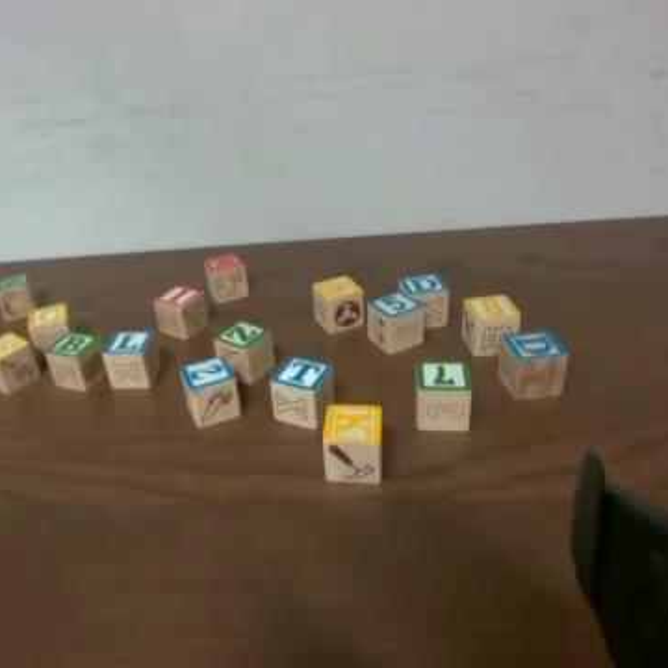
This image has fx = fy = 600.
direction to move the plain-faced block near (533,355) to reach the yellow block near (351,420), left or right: left
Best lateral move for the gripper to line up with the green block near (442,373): right.
